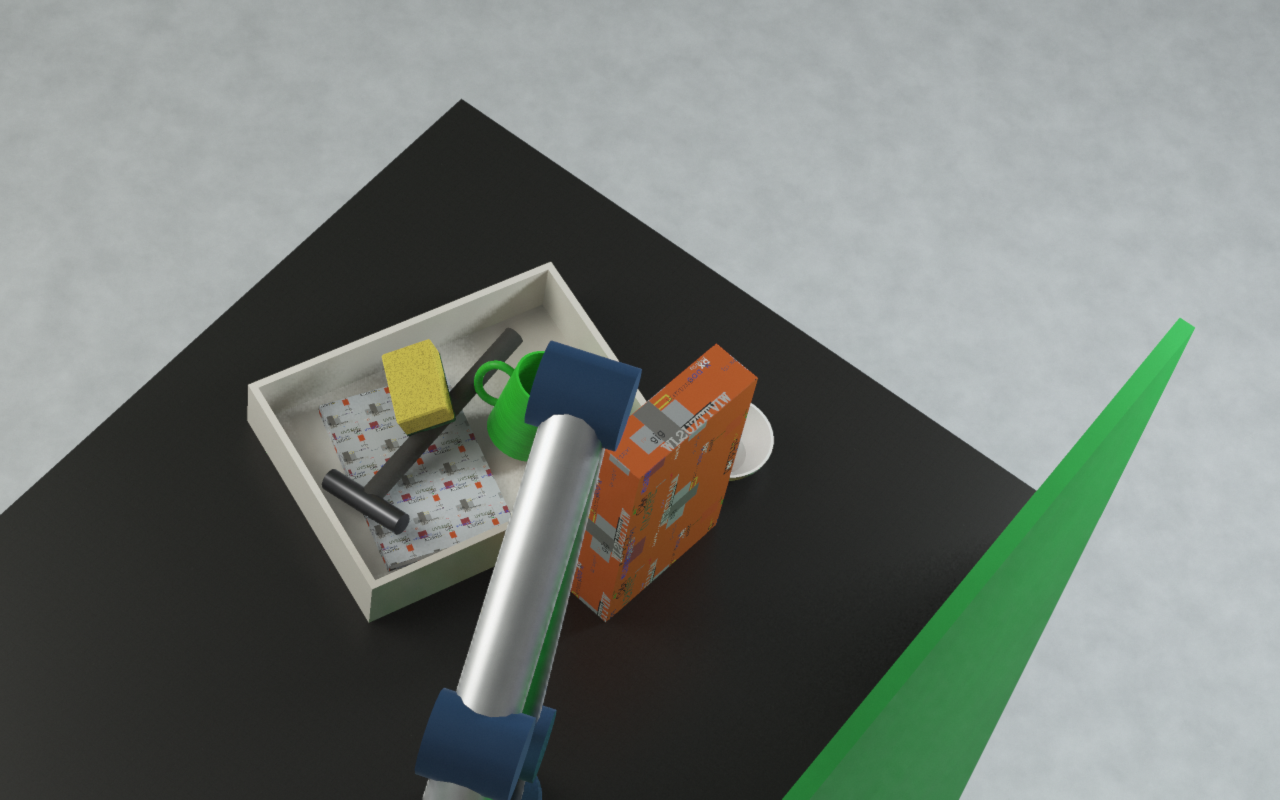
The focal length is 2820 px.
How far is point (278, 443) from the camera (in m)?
3.196
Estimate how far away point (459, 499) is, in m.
3.233
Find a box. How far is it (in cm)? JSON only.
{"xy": [663, 481], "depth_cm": 300.4}
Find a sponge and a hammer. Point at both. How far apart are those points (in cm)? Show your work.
Sponge: pixel (418, 387), depth: about 321.0 cm
Hammer: pixel (412, 449), depth: about 322.0 cm
Difference in the image plane: about 7.1 cm
Depth difference = 322.0 - 321.0 = 1.0 cm
Straight-line distance = sqrt(difference in the image plane^2 + depth difference^2) = sqrt(7.1^2 + 1.0^2) = 7.2 cm
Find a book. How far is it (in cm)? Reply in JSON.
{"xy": [429, 490], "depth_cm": 323.5}
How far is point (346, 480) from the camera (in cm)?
320.6
